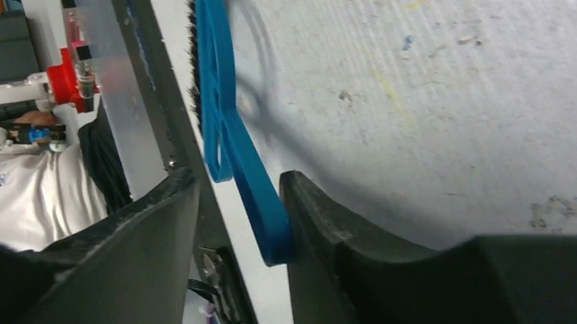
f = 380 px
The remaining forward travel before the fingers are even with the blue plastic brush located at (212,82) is 56 millimetres.
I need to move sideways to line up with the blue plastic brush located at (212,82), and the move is 12 millimetres to the left.
